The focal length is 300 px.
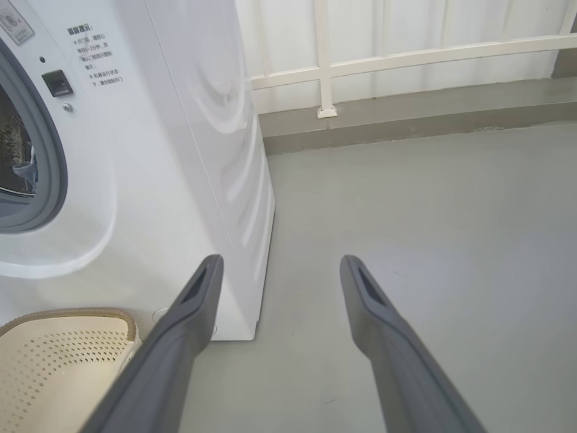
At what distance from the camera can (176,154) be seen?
10.96 inches

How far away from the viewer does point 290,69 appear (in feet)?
3.24

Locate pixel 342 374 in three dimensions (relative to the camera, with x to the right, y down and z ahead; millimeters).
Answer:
(83, 239, 445)

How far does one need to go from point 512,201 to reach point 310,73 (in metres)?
0.67

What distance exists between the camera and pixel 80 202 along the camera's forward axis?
339mm

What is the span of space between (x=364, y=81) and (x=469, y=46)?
1.082ft

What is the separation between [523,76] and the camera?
1063 mm

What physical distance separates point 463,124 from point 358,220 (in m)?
0.55

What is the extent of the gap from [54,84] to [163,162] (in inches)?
4.72

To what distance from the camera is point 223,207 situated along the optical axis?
0.39 m

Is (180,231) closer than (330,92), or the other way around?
(180,231)

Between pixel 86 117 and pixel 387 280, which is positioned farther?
pixel 387 280

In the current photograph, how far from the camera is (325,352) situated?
47.6 cm

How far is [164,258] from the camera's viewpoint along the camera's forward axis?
366 millimetres

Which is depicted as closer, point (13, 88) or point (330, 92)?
point (13, 88)

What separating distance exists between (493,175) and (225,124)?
0.72m

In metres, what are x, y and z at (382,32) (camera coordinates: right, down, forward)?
(0.297, -0.581, 0.922)

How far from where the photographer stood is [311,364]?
464 mm

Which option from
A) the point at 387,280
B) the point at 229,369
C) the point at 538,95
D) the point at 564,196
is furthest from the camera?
the point at 538,95

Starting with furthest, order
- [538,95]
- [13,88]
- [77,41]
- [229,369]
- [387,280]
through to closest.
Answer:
[538,95] > [387,280] > [229,369] > [13,88] > [77,41]

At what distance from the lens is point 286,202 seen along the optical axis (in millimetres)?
828

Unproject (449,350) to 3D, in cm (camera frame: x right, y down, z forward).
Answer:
(24.3, 20.3, 45.0)

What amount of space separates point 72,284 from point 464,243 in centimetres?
71.2
